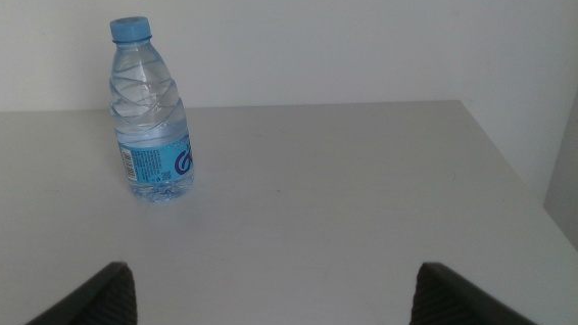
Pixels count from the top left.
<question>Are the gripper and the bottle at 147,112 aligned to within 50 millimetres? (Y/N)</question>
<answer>N</answer>
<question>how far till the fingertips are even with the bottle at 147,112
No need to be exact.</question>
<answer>11 inches</answer>
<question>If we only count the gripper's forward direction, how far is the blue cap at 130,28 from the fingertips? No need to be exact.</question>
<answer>11 inches</answer>
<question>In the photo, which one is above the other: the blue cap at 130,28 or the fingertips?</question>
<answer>the blue cap at 130,28</answer>
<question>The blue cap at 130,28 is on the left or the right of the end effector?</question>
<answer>left</answer>
